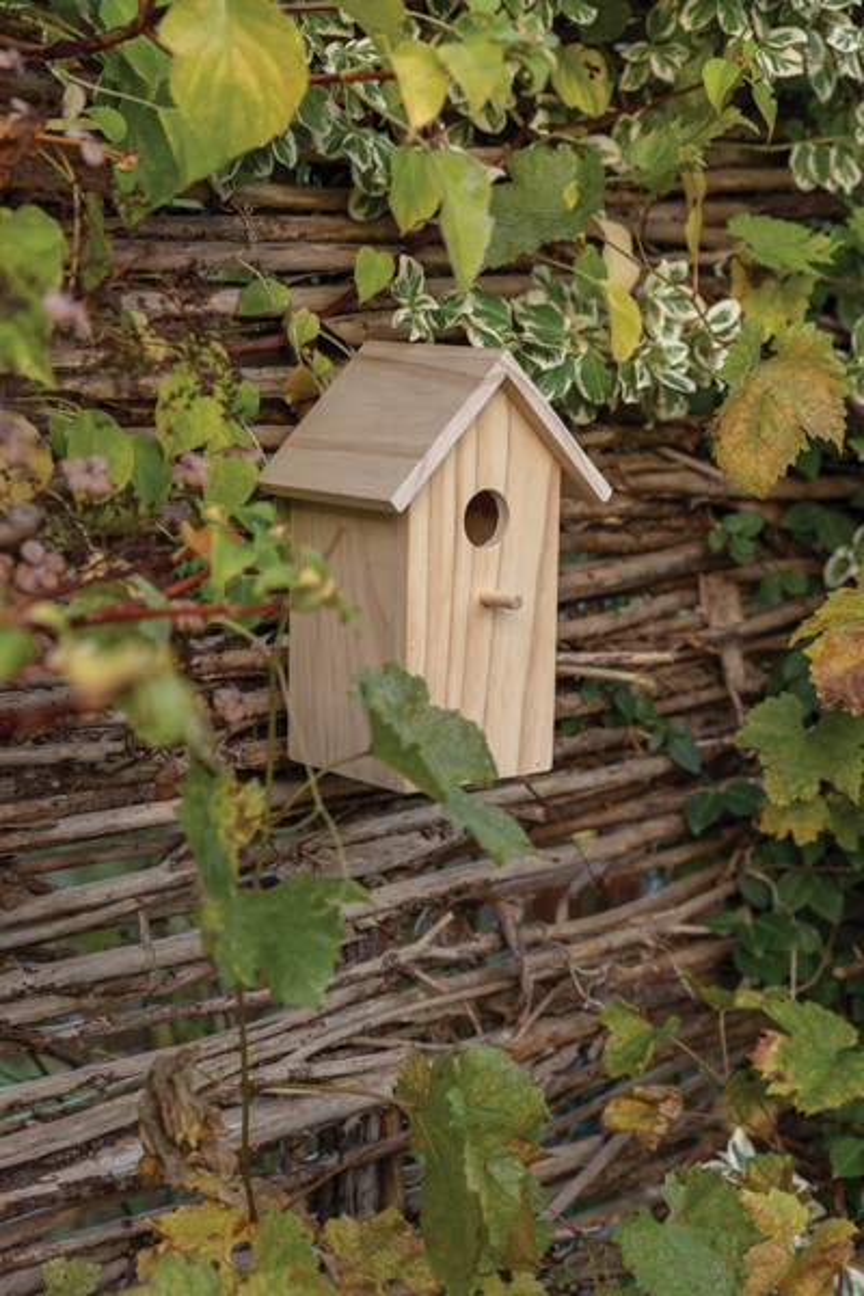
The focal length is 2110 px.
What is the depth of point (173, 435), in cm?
99.8
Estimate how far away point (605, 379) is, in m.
1.138
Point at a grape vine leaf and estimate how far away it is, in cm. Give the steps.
Pixel: (253, 914)
Opposite edges: (191, 767), (318, 1003)
Span in the image = sqrt((318 - 191)^2 + (1003 - 767)^2) = 268 px
Physical span: about 10.8 cm
Depth = focal length * physical span / span in the image = 2110 * 10.8 / 268 = 85.0 cm
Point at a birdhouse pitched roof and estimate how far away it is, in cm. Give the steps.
Pixel: (409, 424)
Opposite edges: (275, 454), (547, 402)
Span in the image = sqrt((547 - 275)^2 + (454 - 402)^2) = 277 px
Physical span: about 13.2 cm
Depth = focal length * physical span / span in the image = 2110 * 13.2 / 277 = 100.5 cm
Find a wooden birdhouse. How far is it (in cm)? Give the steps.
Pixel: (430, 545)
Opposite edges: (405, 787), (435, 346)
Span in the image = sqrt((435 - 405)^2 + (787 - 346)^2) = 442 px
Physical span: about 21.3 cm
Depth = focal length * physical span / span in the image = 2110 * 21.3 / 442 = 101.7 cm
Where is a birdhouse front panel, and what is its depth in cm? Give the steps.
Pixel: (491, 584)
Opposite edges: (491, 398), (500, 774)
Span in the image = sqrt((500 - 491)^2 + (774 - 398)^2) = 376 px
Physical span: about 18.3 cm
Depth = focal length * physical span / span in the image = 2110 * 18.3 / 376 = 102.7 cm
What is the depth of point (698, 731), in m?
1.294
